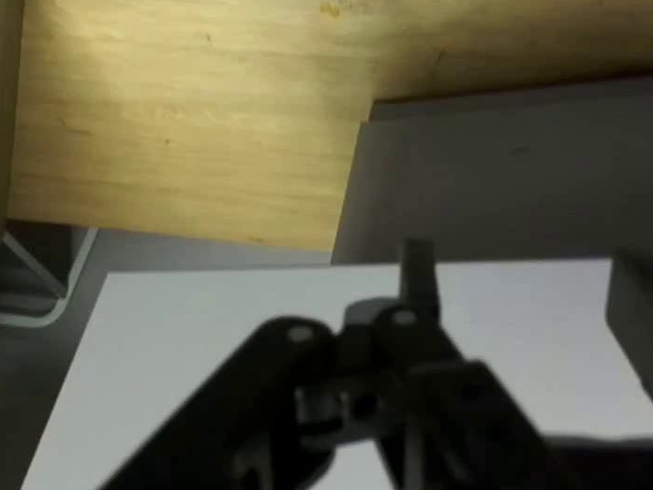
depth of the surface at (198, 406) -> roughly 10.2 cm
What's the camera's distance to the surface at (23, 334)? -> roughly 125.9 cm
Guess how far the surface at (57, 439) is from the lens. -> roughly 36.8 cm
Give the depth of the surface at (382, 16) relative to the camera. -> roughly 64.5 cm
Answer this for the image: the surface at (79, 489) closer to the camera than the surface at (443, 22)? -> yep
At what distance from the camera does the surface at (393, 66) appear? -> roughly 69.7 cm
